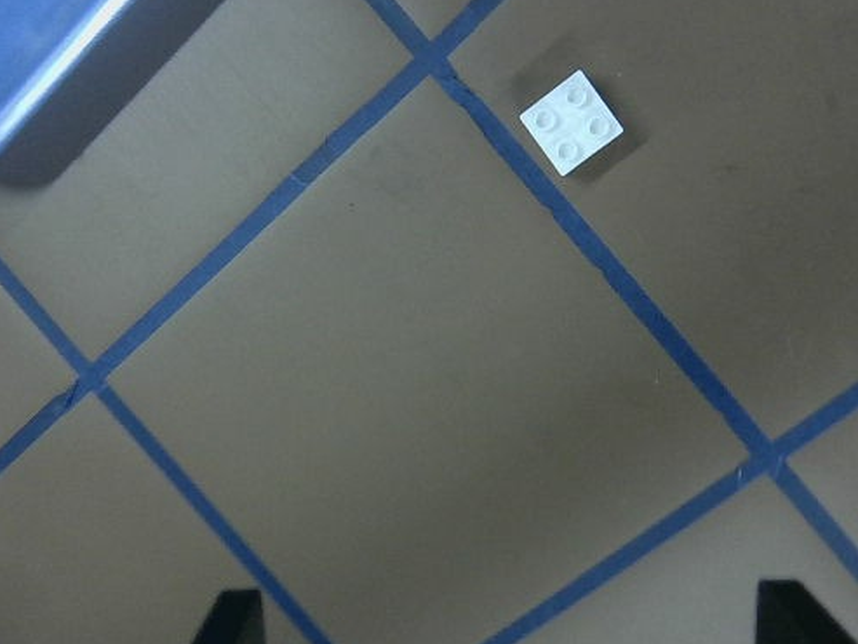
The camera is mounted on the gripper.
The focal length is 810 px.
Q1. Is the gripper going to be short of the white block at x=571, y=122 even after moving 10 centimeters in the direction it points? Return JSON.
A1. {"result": true}

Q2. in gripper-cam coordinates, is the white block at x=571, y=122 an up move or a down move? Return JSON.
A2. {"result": "up"}

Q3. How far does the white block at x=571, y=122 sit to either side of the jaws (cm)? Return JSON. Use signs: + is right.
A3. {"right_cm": 4.0}

